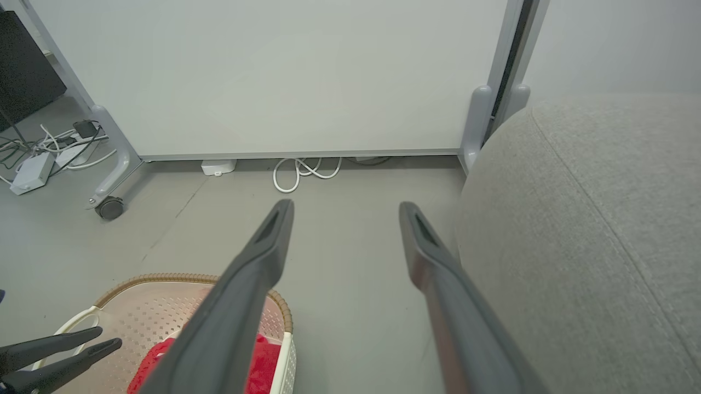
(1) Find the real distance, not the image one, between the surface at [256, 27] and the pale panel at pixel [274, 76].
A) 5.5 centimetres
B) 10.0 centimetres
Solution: B
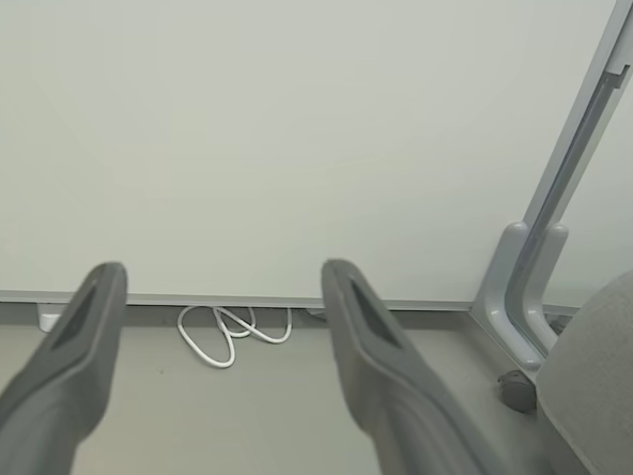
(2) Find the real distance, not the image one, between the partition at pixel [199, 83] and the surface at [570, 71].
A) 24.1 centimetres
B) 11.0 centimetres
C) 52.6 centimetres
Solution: C
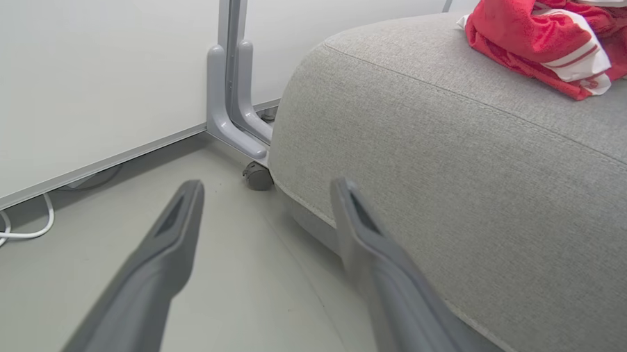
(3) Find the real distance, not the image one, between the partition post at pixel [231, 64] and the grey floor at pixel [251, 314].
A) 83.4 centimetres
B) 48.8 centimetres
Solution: B
